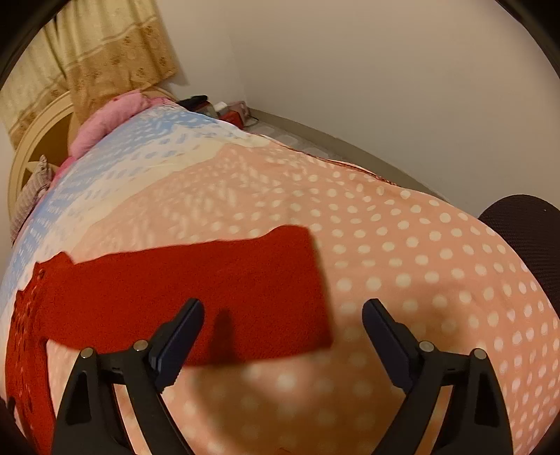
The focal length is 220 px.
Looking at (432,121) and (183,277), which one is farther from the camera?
(432,121)

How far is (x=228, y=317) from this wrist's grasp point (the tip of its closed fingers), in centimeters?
4.5

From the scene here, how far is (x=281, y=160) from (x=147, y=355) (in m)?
0.27

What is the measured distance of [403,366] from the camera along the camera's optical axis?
0.06 metres

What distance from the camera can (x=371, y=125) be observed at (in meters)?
0.86

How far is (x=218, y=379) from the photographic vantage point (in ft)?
0.38

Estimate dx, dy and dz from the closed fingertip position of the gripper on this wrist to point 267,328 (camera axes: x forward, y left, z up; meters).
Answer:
(0.005, 0.010, -0.021)

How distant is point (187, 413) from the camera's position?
0.324 feet

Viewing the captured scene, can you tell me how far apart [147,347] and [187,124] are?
1.768ft

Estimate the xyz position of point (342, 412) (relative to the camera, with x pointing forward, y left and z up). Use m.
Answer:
(0.093, -0.035, -0.099)

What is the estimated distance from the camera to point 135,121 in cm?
69.9

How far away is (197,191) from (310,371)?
0.23 metres

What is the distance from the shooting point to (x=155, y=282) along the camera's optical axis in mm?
171

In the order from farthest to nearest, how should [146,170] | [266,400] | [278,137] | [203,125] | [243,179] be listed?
[278,137] > [203,125] > [146,170] > [243,179] > [266,400]

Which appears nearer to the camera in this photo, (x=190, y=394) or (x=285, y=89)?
(x=190, y=394)

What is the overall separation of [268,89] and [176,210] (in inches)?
58.75

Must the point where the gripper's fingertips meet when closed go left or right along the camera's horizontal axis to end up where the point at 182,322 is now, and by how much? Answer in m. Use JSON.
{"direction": "left", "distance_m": 0.046}

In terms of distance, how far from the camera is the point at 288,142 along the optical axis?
4.494 feet

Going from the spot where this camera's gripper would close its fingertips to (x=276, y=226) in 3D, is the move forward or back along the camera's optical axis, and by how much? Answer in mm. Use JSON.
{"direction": "forward", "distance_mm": 71}

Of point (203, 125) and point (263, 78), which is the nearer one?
point (203, 125)

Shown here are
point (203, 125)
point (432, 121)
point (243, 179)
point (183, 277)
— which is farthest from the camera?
point (432, 121)

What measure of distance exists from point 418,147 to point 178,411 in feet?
3.45

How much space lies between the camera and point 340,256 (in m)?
0.17

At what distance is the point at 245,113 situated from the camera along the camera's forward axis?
1.66 m

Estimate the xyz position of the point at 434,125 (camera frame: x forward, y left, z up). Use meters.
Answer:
(0.598, -0.601, 0.457)

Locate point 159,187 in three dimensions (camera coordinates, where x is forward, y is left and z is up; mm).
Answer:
(277, 182, 80)

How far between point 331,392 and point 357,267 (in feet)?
0.31
